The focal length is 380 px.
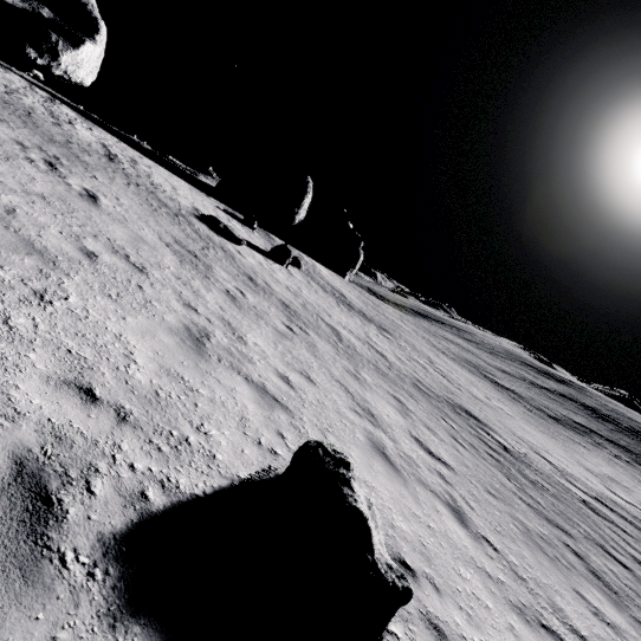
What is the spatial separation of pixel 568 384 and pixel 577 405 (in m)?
14.7

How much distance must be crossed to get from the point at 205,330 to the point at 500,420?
20014 mm

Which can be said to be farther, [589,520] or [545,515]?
[589,520]

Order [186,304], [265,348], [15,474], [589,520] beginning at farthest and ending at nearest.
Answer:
[589,520]
[265,348]
[186,304]
[15,474]

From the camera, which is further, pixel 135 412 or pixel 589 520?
pixel 589 520

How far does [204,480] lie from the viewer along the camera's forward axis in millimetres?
3715

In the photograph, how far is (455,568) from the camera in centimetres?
517

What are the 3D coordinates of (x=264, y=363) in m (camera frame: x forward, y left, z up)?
(7.59, 1.12, -0.89)

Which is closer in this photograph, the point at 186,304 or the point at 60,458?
the point at 60,458

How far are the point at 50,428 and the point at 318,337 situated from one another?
397 inches

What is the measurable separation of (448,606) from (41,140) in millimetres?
15438

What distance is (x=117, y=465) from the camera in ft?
10.7

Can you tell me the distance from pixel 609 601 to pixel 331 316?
1447 centimetres

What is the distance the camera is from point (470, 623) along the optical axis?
4263 mm

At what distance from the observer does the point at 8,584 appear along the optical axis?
209cm

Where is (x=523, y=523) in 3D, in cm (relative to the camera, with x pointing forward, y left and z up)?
(860, -479, -480)

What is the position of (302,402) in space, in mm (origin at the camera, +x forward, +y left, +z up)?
(7027, 337, -1561)

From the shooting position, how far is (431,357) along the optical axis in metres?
30.3

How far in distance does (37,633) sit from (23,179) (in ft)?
28.8

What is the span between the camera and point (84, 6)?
26.2ft

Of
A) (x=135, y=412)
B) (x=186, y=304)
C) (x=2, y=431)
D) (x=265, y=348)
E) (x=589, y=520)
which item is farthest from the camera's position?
(x=589, y=520)

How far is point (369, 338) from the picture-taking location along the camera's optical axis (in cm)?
2107

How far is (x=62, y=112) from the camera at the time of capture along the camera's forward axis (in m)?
19.0
